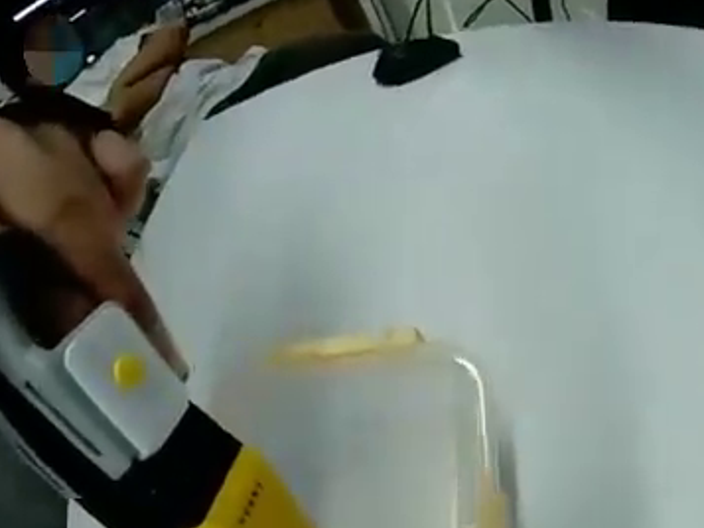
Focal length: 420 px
point 513,314 distance to camera: 22.0 cm
point 703,284 depth value: 18.0 cm
depth at point 269,127: 50.3 cm
point 492,79 depth from viewpoint: 38.7 cm
shallower of point 490,310 and point 215,132: point 490,310
point 555,253 observed depth: 23.3 cm
